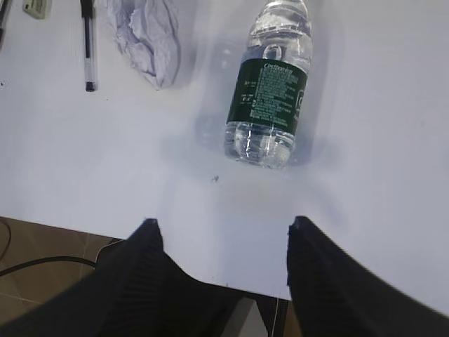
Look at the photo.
- Measure the gap from the fingertips to the paper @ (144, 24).
- Estimated at 10.2 in.
- How should I move, left or right, to get my gripper in line with the bottle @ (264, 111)?
- I'd say right.
- Along the approach direction, how far must the gripper still advance to reach the bottle?
- Approximately 6.4 in.
